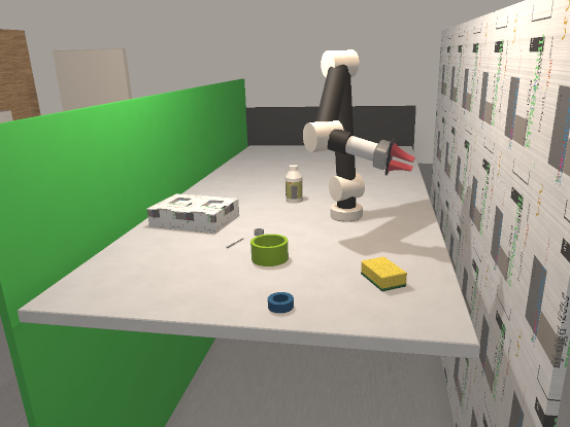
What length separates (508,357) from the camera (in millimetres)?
1017

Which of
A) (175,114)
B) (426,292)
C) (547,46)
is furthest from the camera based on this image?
(175,114)

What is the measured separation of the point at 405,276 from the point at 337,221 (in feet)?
1.429

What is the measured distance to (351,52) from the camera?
130.5 cm

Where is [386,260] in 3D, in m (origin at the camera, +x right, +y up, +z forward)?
(0.226, -0.106, 1.042)

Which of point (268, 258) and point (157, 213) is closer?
point (268, 258)

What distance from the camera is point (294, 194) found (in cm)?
157.4

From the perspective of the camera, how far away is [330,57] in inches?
50.77

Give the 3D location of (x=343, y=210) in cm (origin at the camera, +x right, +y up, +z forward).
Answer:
(17.5, 0.9, 138.4)

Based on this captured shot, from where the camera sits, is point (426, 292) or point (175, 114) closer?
point (426, 292)

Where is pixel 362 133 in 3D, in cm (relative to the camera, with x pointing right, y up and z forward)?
(41.6, 43.2, 250.4)

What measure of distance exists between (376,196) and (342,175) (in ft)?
1.012

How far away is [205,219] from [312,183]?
608mm

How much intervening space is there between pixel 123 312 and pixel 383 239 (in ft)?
2.230

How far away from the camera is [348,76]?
1.314m

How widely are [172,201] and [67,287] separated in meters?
0.471

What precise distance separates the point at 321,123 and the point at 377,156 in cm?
16.8

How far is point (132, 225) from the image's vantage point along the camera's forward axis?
142.4 centimetres

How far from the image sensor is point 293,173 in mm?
1561

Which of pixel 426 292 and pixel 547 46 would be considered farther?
pixel 426 292

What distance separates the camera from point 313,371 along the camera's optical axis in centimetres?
195.2

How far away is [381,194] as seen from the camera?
164.3cm

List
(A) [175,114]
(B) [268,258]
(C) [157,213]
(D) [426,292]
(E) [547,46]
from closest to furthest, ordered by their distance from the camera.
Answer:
(E) [547,46], (D) [426,292], (B) [268,258], (C) [157,213], (A) [175,114]
